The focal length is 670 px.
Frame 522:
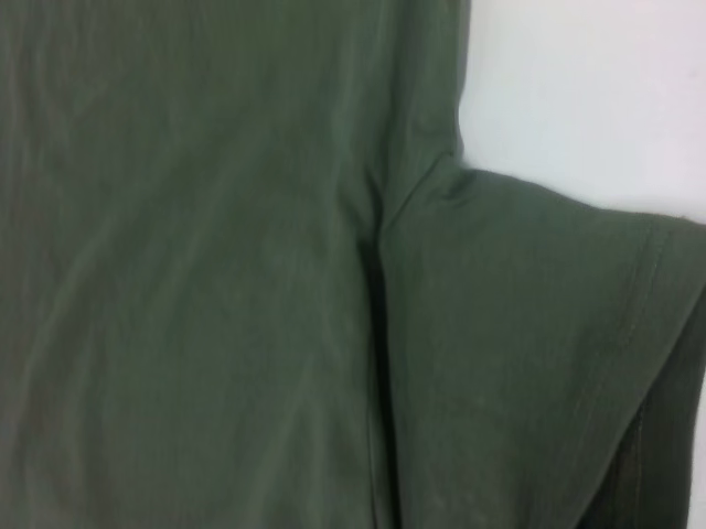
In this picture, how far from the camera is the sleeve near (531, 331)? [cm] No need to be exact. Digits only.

21

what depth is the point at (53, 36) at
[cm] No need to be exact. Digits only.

37

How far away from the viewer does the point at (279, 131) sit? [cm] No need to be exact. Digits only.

27

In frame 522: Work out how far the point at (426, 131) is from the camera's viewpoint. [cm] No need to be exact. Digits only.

23

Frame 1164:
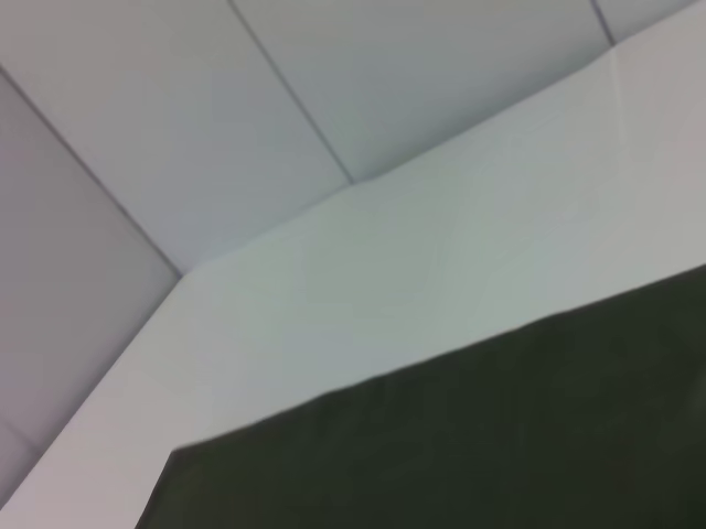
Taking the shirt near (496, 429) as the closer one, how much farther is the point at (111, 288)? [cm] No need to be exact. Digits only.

68

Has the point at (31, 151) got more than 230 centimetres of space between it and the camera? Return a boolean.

False

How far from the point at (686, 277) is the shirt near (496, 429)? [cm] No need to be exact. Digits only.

15

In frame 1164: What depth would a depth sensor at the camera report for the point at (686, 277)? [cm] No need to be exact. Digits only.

41

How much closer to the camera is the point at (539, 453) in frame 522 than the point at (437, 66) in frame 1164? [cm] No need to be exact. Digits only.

67

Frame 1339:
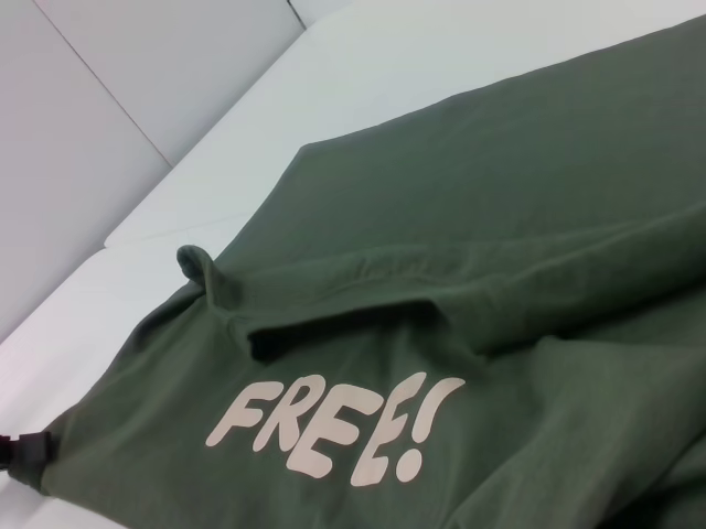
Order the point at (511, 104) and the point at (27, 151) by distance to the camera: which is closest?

point at (511, 104)

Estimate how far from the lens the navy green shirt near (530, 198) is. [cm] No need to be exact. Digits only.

39

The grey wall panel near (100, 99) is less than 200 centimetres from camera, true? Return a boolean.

True

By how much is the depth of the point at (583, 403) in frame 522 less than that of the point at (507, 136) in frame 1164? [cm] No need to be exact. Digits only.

60

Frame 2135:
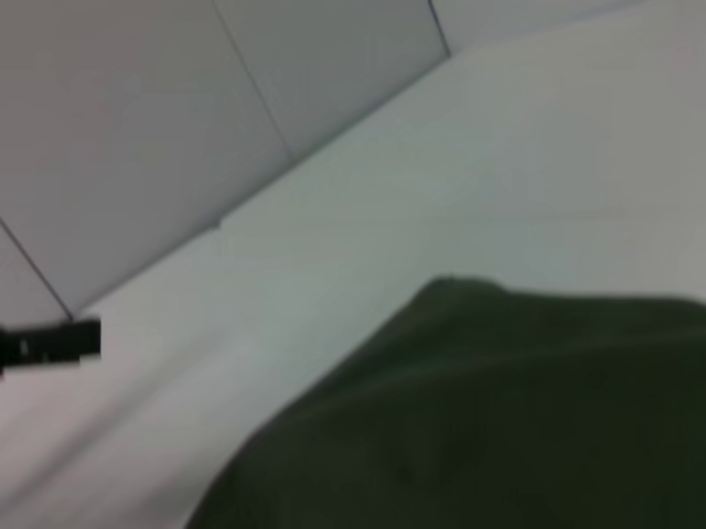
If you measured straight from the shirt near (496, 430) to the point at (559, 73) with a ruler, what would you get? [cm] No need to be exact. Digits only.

64

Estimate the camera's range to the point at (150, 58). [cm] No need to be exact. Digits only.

86

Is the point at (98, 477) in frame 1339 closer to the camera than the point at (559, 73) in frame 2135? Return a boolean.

True

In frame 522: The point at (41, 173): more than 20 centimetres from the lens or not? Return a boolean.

True

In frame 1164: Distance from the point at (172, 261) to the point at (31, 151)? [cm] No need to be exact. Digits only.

28

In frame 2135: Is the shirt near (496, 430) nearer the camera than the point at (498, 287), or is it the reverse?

shirt near (496, 430)

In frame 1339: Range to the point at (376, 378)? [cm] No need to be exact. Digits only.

34

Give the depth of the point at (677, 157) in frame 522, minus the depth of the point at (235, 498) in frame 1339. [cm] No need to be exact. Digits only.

-13

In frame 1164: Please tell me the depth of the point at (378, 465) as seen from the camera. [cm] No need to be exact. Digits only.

45

